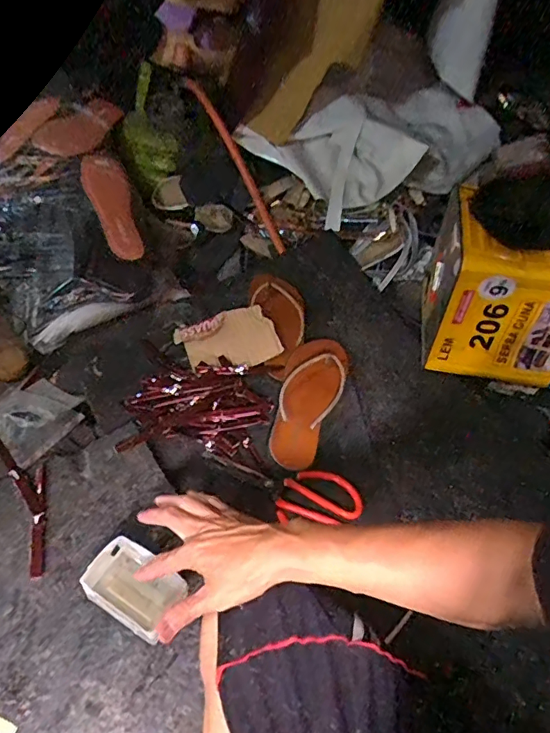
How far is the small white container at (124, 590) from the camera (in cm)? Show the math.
Edges: (79, 579), (157, 638)
Real size ≈ 10.7 cm
Apparent size = √((157 − 79)² + (638 − 579)²) = 98 px
Focal length ≈ 490 px
Depth = focal length × real size ÷ apparent size = 490 × 10.7 ÷ 98 = 53.5 cm
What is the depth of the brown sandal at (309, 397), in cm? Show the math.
Edges: (324, 338), (290, 471)
Real size ≈ 21.1 cm
Apparent size = √((324 − 290)² + (471 − 338)²) = 137 px
Depth = focal length × real size ÷ apparent size = 490 × 21.1 ÷ 137 = 75.5 cm
